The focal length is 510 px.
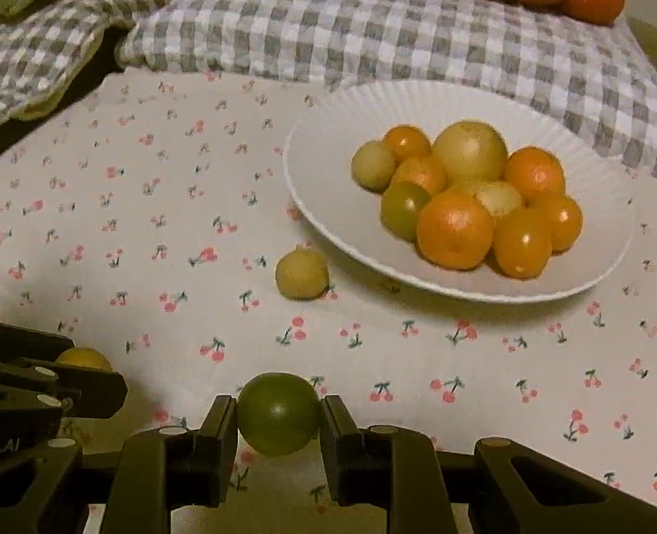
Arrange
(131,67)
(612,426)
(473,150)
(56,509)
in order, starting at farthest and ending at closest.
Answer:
(131,67) > (473,150) > (612,426) > (56,509)

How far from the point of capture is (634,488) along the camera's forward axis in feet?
0.653

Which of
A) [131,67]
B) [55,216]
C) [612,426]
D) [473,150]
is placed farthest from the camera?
[131,67]

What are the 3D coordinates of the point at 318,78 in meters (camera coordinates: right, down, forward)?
(-0.007, -0.171, 0.446)

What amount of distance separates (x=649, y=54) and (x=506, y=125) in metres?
2.007

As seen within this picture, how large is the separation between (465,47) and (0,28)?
52.4cm

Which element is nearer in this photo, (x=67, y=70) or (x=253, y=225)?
(x=253, y=225)

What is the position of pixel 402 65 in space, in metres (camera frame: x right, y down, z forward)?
(0.067, -0.174, 0.418)

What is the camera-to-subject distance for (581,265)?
0.249m

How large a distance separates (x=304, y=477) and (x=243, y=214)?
0.582 ft

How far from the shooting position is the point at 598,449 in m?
0.216

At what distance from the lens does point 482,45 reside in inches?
15.98

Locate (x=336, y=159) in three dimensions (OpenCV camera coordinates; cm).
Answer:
(0.6, -6.7, 31.3)

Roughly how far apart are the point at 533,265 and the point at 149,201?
24.7 cm

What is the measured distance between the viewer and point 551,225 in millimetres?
251

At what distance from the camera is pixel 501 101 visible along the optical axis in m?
0.357

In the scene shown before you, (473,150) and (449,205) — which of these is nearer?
(449,205)

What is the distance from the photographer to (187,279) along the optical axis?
285 millimetres

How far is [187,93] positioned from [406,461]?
423 mm

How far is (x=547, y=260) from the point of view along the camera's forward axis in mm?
238

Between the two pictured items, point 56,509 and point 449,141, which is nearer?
point 56,509

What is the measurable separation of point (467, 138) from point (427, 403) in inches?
6.36

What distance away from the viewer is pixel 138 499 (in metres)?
0.067
